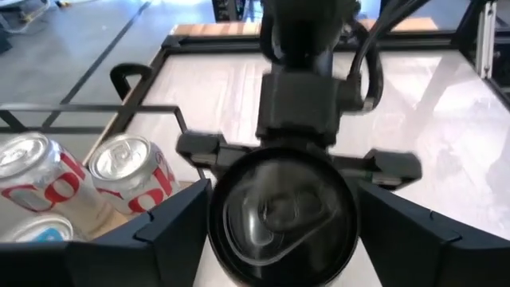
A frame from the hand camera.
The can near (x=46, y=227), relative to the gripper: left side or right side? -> For the can near (x=46, y=227), it's left.
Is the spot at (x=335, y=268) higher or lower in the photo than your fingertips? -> The spot at (x=335, y=268) is lower in the photo.
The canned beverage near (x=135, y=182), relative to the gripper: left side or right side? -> For the canned beverage near (x=135, y=182), it's left.
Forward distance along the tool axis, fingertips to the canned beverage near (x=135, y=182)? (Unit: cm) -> 10.4 centimetres from the fingertips.
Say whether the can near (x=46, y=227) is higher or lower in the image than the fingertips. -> In the image, the can near (x=46, y=227) appears lower than the fingertips.
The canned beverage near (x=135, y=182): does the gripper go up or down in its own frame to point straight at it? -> Go down.
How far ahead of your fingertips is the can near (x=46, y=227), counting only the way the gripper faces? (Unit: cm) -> The can near (x=46, y=227): 5.1 centimetres.
